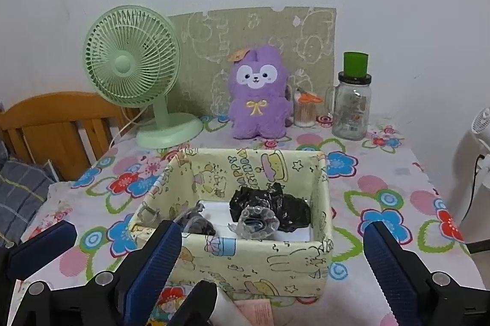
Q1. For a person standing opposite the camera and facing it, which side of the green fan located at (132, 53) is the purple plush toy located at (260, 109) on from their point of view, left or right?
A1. left

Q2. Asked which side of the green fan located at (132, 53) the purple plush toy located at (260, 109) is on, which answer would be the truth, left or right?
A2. right

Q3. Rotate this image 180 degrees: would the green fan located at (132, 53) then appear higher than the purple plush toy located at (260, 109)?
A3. no

